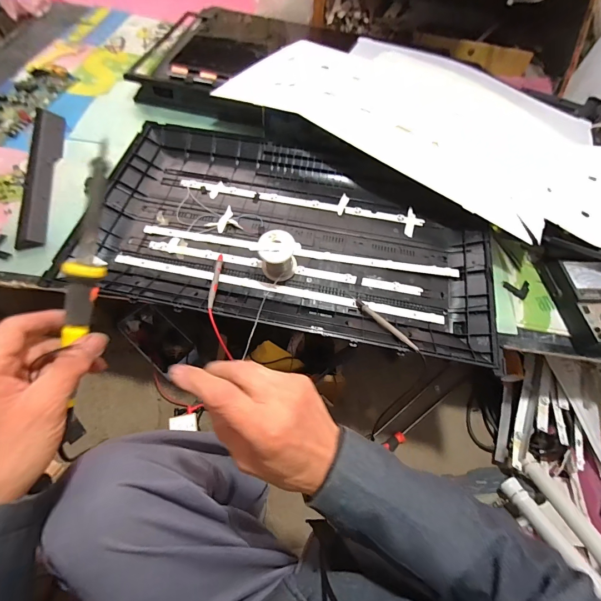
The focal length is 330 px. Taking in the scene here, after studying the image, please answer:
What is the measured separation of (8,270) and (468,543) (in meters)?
0.749

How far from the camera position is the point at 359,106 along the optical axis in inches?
27.08

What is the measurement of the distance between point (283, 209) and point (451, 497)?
53.3 centimetres

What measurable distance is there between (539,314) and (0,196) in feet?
3.392

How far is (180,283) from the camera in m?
0.560

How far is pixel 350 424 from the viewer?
76.7 centimetres

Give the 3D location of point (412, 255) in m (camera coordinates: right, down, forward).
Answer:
(0.207, -0.084, 0.610)

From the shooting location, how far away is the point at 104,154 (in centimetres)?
71.1

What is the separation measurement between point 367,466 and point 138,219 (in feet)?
1.931

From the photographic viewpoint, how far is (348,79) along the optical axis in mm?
771

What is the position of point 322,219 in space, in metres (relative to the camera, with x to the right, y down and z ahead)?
(0.043, -0.159, 0.646)

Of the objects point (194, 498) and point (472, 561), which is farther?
point (194, 498)

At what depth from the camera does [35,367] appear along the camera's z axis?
250mm

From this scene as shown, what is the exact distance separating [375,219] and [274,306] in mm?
277

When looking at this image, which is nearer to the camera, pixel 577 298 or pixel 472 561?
pixel 472 561

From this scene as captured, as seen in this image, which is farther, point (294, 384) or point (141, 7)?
point (141, 7)

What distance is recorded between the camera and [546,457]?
2.413ft

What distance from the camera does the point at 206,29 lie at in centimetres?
159.7

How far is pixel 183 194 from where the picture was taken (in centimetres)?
66.5

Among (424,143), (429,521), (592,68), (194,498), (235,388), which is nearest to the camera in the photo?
(235,388)

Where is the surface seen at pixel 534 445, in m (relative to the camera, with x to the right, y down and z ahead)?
(0.537, 0.334, 0.757)

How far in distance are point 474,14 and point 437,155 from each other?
33.58 inches

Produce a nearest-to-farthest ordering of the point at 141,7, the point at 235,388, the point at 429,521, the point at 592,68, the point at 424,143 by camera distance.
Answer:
the point at 235,388 < the point at 429,521 < the point at 424,143 < the point at 592,68 < the point at 141,7
